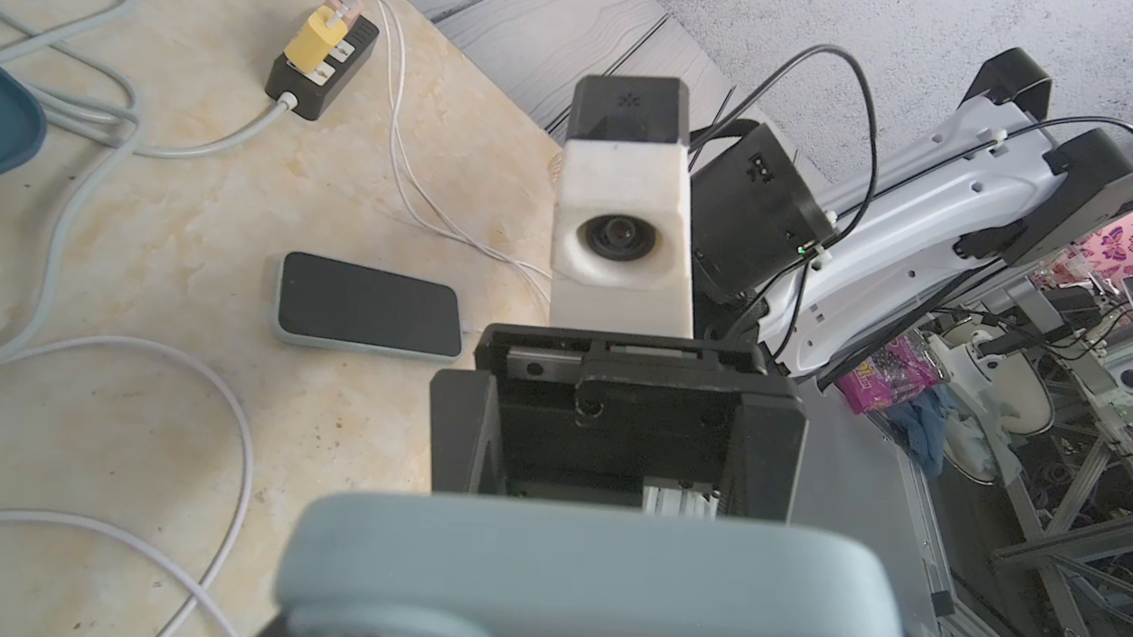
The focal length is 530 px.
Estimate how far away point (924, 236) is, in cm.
37.8
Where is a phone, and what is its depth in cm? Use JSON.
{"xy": [346, 306], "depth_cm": 40.5}
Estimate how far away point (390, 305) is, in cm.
43.1
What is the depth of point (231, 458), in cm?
31.6
